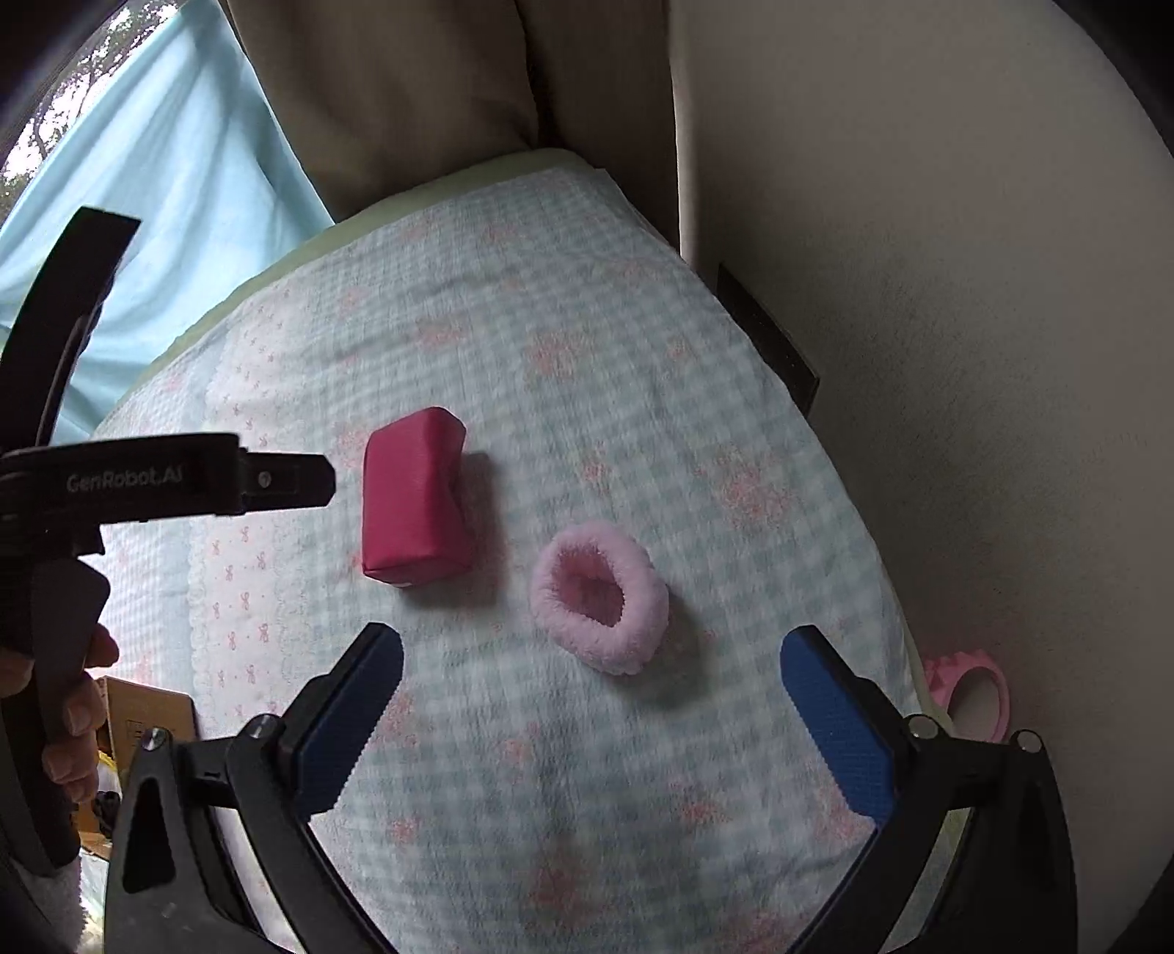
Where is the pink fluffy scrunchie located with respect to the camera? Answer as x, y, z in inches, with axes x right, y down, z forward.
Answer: (0.2, 1.7, 8.6)
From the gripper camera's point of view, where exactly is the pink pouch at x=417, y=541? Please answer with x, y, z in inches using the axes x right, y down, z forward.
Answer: (-3.6, 0.8, 9.0)
